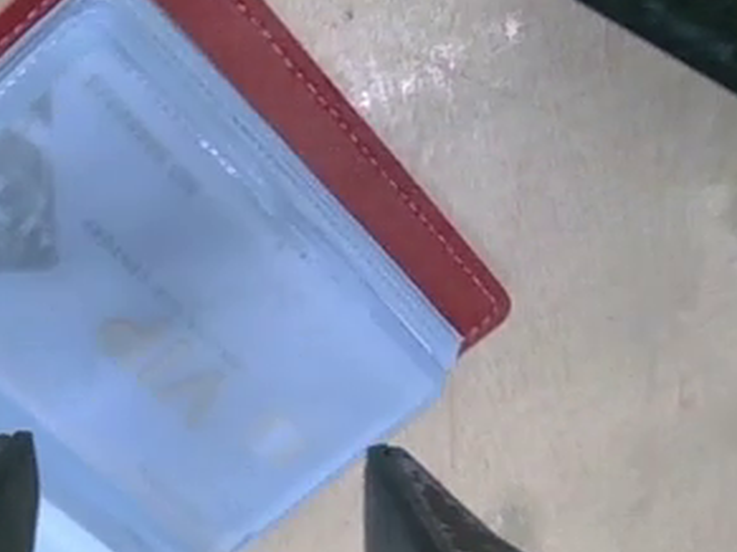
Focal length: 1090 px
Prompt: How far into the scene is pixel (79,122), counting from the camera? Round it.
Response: ~17 cm

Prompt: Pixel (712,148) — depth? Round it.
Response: ~22 cm

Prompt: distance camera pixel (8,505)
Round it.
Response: ~13 cm

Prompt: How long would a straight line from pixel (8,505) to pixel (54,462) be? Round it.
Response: ~7 cm

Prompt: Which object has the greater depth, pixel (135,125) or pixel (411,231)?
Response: pixel (411,231)

